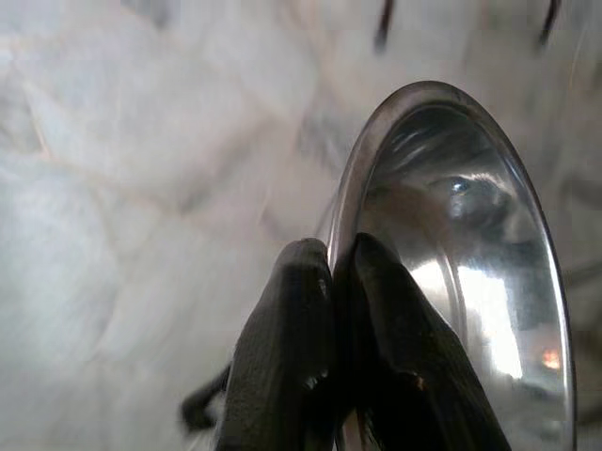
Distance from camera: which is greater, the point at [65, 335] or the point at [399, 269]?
point at [65, 335]

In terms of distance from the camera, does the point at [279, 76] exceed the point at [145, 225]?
yes

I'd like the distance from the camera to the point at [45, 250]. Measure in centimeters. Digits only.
58.5

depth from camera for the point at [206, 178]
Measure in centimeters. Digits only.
67.2

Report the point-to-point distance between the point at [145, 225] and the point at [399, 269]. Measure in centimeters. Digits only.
62.3

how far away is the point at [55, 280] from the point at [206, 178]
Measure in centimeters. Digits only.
28.4

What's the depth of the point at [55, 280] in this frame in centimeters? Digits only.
58.4

